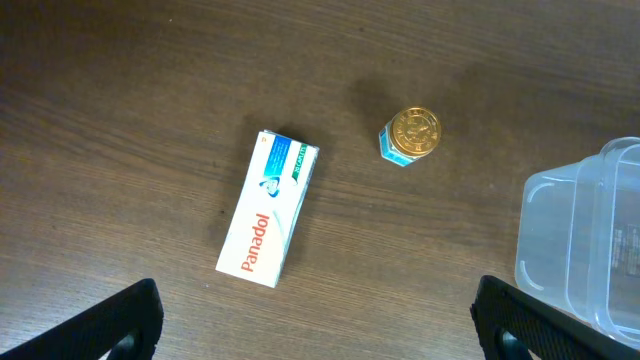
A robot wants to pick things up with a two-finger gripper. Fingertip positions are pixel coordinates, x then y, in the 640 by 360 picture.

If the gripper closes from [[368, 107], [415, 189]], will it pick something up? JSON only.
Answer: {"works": true}

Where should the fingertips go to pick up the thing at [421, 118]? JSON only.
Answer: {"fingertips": [[382, 113], [427, 167]]}

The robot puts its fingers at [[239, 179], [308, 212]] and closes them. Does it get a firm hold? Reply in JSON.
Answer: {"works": true}

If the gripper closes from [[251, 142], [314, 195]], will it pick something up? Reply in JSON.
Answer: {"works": true}

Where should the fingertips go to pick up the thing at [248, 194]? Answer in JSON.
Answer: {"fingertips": [[233, 196], [309, 219]]}

